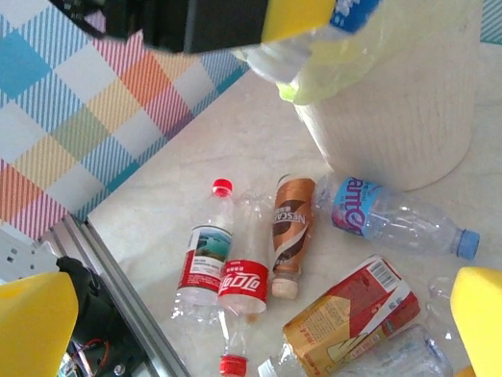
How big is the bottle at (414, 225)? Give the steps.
True size ≈ 19.3 cm
Endpoints: (316, 194), (477, 246)
Apparent size = sqrt((477 - 316)^2 + (246 - 194)^2) = 169 px
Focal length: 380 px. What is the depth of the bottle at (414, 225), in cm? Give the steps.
Distance = focal length * true size / apparent size = 380 * 19.3 / 169 = 43.4 cm
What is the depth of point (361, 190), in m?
0.466
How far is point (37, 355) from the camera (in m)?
0.079
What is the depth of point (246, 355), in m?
0.455
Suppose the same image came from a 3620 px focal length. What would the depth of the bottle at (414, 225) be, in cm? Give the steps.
Distance = focal length * true size / apparent size = 3620 * 19.3 / 169 = 413.4 cm
